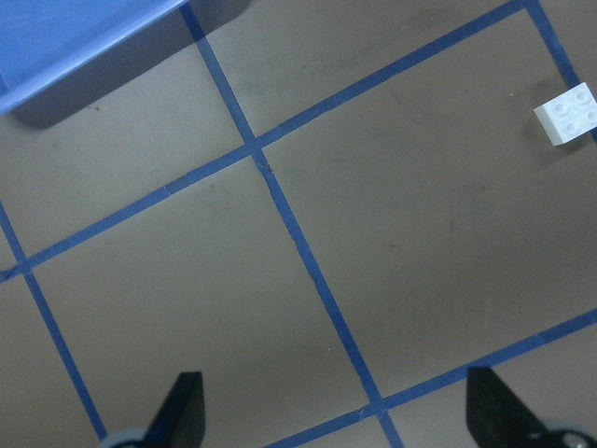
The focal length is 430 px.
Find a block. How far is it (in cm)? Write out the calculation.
Position in the image: (569, 116)
Endpoints: (559, 95), (580, 134)
Apparent size = √((580 - 559)² + (134 - 95)²) = 44 px
True size ≈ 3.2 cm
Depth = focal length × true size / apparent size = 430 × 3.2 / 44 = 31.3 cm
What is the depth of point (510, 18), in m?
0.33
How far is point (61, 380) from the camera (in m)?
0.39
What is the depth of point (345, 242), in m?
0.35
